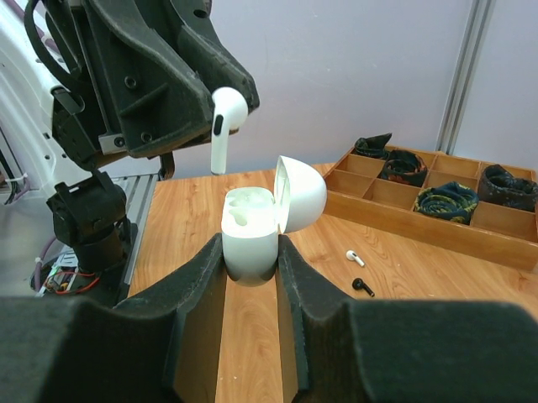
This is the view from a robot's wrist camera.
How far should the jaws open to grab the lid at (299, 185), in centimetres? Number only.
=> 2.1
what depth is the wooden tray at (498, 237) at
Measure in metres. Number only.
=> 0.460
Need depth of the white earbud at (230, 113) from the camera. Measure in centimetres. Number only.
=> 12.0
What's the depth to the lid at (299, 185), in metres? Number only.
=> 0.114
